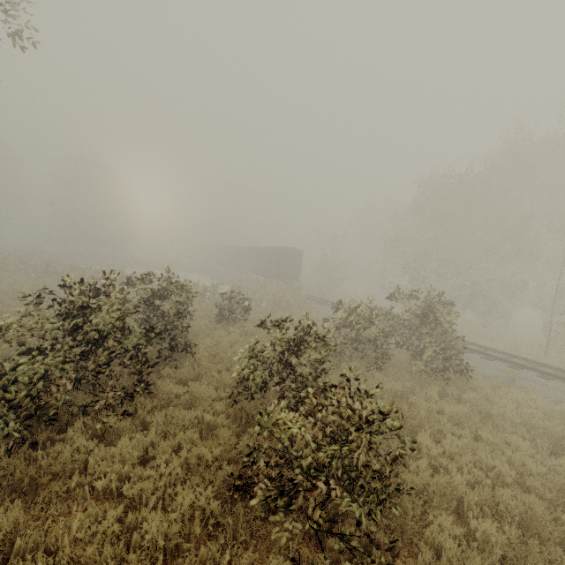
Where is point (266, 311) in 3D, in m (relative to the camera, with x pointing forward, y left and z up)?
(18.72, 1.08, -1.90)

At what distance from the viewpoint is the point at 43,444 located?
5152mm

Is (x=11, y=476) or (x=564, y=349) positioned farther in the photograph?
(x=564, y=349)

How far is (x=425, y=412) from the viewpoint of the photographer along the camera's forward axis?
22.8ft

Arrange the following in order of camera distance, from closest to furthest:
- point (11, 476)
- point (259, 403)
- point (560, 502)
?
point (11, 476), point (560, 502), point (259, 403)

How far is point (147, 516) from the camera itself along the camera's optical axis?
3.81 meters

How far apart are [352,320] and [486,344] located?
39.2 ft

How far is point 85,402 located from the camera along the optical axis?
239 inches

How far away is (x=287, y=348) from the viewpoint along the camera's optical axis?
634 cm

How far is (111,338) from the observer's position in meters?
5.58

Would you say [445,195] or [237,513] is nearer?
[237,513]

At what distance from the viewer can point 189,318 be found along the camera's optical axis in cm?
992

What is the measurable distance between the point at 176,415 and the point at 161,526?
2377 millimetres

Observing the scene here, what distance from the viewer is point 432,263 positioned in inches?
961

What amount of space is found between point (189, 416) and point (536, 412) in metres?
9.66

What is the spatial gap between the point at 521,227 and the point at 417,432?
2208cm

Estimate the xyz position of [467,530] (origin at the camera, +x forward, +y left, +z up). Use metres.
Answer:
(4.57, -2.99, -4.00)

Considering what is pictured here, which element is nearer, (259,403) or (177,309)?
(259,403)

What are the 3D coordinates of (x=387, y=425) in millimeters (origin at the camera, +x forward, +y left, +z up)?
(3615, -1350, -1836)

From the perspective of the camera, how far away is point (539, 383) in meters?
10.8

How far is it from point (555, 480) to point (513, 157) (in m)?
25.4

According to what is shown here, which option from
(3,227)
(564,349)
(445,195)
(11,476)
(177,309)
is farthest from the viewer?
(3,227)
